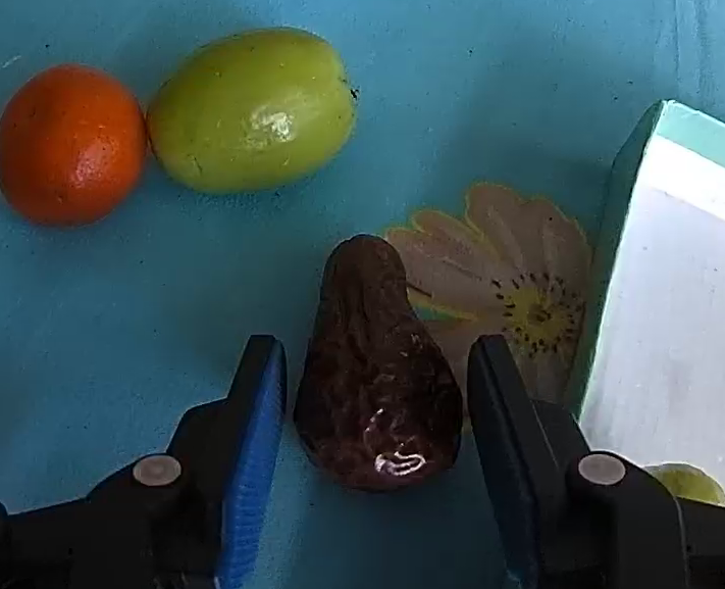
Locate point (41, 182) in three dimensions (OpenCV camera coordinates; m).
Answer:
(-0.071, -0.022, 0.123)

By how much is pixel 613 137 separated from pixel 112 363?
156mm

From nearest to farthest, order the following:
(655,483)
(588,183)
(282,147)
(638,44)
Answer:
(655,483)
(282,147)
(588,183)
(638,44)

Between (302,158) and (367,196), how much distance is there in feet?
0.077

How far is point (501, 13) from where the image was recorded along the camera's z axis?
0.192 metres

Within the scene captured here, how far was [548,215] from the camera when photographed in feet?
0.544

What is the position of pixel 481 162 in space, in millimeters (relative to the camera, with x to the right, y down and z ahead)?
(33, -36, 169)

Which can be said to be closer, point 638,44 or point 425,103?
point 425,103

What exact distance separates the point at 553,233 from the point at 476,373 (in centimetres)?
6.8

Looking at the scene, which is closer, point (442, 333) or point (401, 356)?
point (401, 356)

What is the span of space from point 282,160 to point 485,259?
0.188ft

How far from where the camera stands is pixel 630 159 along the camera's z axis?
0.151 m

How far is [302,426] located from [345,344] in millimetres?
18

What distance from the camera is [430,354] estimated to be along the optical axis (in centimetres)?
12.0

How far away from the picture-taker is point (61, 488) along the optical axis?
11.8cm

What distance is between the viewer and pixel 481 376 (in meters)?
0.108

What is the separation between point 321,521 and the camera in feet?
0.413

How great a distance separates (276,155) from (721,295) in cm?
12.9

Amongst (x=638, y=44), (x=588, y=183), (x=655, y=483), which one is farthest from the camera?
(x=638, y=44)

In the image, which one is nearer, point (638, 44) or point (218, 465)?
point (218, 465)

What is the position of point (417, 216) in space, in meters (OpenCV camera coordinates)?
(0.014, -0.020, 0.159)

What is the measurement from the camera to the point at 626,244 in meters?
0.162

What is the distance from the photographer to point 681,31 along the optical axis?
204 millimetres
